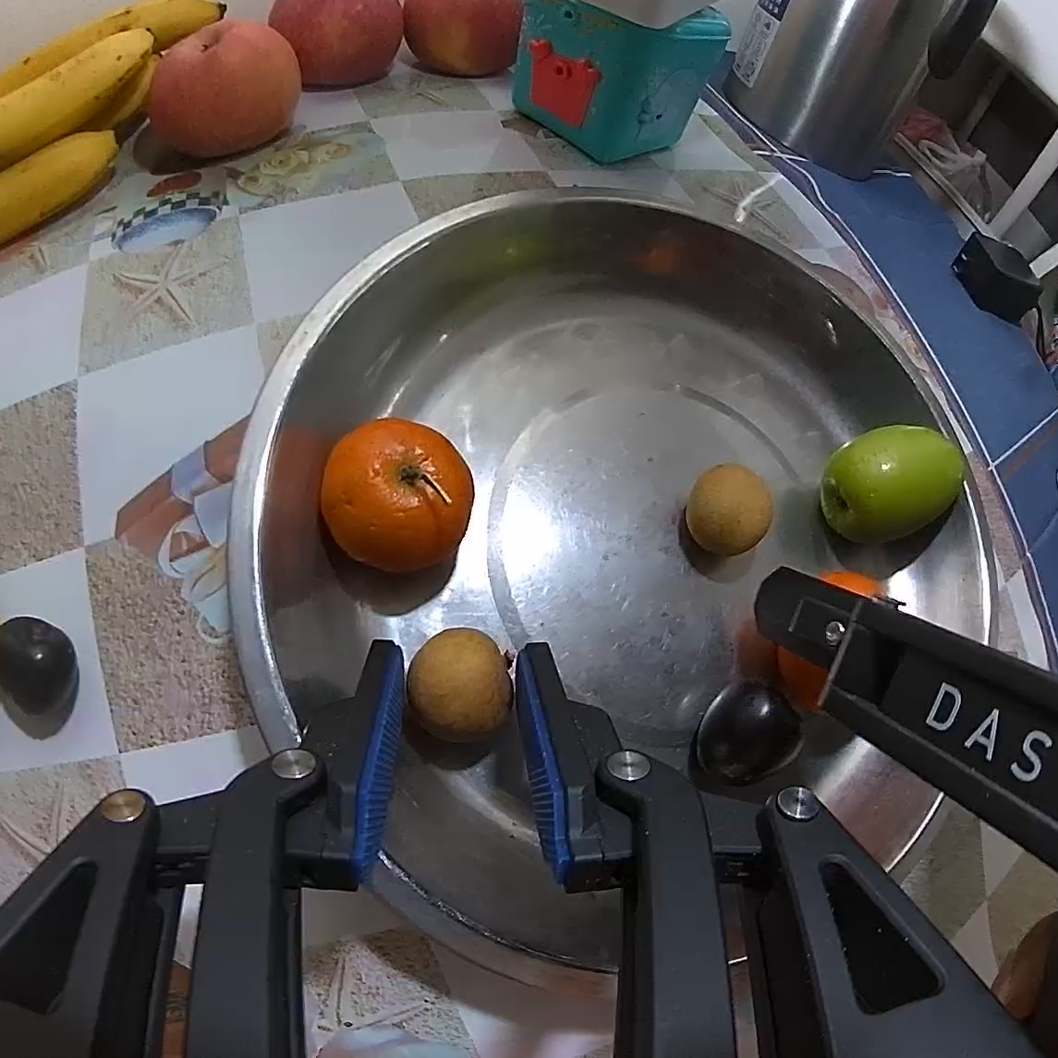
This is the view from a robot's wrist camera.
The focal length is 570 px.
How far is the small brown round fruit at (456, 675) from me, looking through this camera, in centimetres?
It's about 11.3 centimetres away.

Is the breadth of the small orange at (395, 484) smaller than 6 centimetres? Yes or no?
yes

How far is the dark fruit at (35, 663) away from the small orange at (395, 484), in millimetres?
approx 103 millimetres

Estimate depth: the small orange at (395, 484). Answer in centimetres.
Close to 12.2 centimetres.

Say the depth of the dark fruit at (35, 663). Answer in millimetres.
110 millimetres, roughly.

